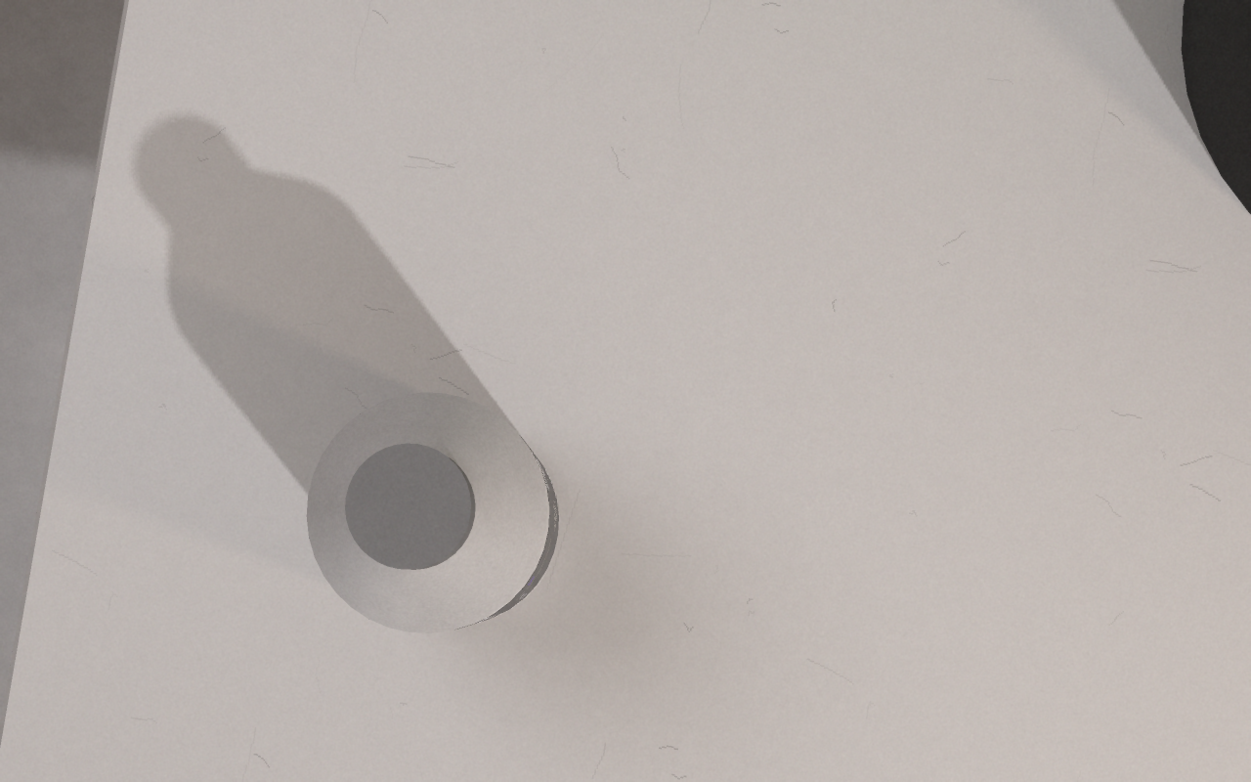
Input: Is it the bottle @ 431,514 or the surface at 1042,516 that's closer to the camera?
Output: The bottle @ 431,514 is closest.
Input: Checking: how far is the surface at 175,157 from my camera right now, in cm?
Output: It's 59.5 centimetres away.
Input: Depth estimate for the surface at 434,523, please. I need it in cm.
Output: I'd estimate 44.5 centimetres.
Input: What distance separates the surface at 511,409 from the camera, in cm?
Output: 58.7 centimetres.
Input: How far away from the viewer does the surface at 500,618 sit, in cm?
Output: Approximately 58.1 centimetres.
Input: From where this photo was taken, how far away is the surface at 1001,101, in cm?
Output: Around 59.6 centimetres.
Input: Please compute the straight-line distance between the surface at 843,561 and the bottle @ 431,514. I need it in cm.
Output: I get 17.9 centimetres.
